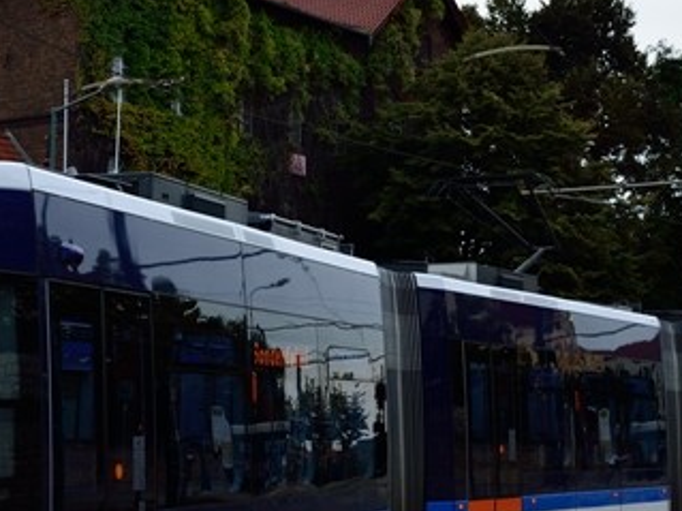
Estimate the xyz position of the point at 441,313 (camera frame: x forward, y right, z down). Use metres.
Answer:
(19.12, 1.09, 0.63)

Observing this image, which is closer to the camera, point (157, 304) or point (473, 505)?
point (157, 304)

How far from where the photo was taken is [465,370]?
19.5m

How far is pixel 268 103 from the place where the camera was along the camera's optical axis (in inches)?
2078

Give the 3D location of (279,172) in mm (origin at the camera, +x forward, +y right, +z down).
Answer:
(52825, -1894, -2537)

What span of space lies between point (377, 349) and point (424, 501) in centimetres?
202

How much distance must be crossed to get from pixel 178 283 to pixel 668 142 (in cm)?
4977

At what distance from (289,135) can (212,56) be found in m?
4.45

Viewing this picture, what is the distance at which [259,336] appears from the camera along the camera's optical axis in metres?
13.8

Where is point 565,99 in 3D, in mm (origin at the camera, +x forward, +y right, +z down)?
(59941, 7549, -5269)

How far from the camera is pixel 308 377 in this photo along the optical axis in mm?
14901

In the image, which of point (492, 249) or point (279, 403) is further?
point (492, 249)

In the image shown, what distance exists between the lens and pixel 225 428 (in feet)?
42.1

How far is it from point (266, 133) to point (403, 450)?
35261 mm

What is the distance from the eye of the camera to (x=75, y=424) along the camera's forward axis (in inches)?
411

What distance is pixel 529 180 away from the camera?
45755mm

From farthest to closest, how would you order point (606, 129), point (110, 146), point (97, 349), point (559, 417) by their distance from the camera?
point (606, 129), point (110, 146), point (559, 417), point (97, 349)

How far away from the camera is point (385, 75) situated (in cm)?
5831

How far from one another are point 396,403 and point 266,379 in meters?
4.22

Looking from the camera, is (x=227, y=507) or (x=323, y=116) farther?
(x=323, y=116)

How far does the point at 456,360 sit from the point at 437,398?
0.70 metres

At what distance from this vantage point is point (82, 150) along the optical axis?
4613 centimetres

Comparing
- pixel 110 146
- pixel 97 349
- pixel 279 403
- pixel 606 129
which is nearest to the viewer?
pixel 97 349
